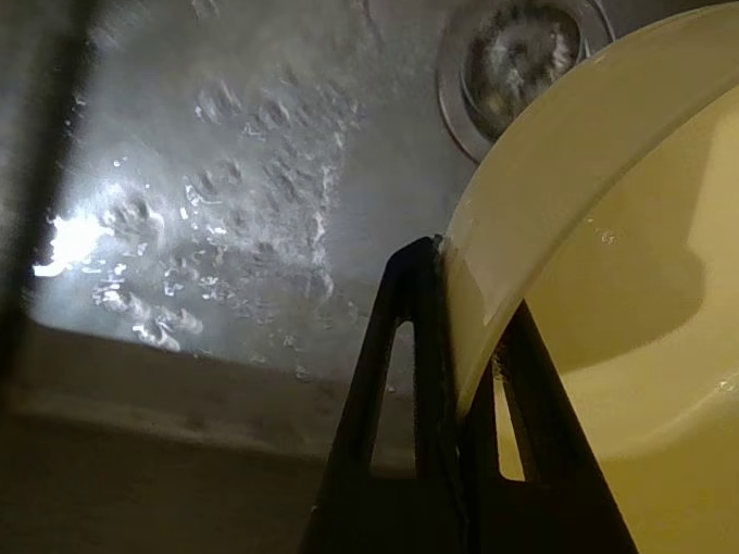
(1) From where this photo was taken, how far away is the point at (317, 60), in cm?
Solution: The camera is 39.2 centimeters from the point at (317, 60).
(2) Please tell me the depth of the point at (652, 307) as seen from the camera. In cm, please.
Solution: 15.4 centimeters or so.
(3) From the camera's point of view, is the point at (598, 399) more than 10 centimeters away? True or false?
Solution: true
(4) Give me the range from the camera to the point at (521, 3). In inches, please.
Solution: Depth: 16.4 inches.
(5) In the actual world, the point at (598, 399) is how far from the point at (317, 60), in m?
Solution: Around 0.285 meters.
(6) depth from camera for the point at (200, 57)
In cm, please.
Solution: Maybe 37.2 centimeters.
